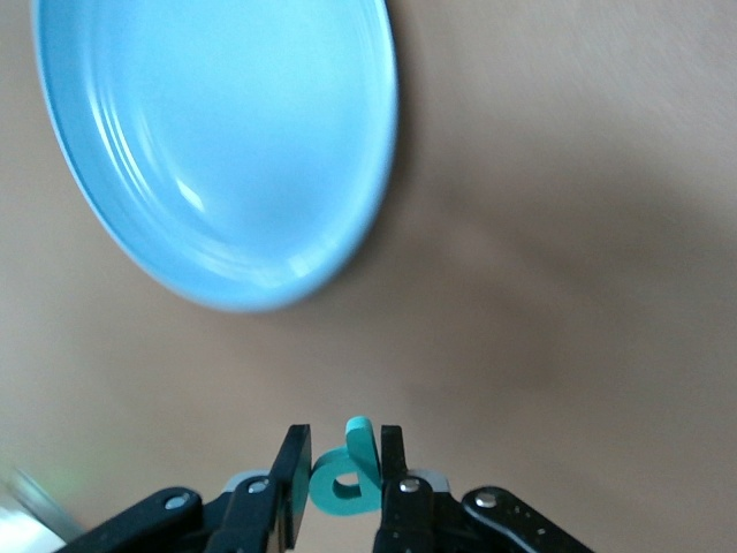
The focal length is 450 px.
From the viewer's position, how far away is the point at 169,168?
0.780ft

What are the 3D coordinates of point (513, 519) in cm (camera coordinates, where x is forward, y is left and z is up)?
(10.1, -3.2, -5.4)

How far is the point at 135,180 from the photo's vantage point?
0.804 ft

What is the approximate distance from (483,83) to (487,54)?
1.0 cm

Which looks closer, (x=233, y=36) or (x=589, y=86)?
(x=589, y=86)

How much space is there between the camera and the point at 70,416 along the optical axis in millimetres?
382

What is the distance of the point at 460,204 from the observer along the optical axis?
0.618 feet

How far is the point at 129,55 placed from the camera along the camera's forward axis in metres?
0.225

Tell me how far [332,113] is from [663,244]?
0.460 ft

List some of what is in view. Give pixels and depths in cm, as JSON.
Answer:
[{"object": "blue plate", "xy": [219, 151], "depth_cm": 22.2}]

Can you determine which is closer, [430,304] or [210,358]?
[430,304]

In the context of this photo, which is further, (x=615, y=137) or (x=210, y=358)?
(x=210, y=358)

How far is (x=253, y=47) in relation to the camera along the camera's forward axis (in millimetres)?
198

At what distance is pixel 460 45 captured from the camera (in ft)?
0.554

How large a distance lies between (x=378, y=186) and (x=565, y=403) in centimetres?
12.6

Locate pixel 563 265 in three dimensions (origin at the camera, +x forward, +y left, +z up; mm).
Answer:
(179, -77, 6)

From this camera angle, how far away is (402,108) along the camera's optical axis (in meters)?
0.186

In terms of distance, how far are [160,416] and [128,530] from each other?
0.254m
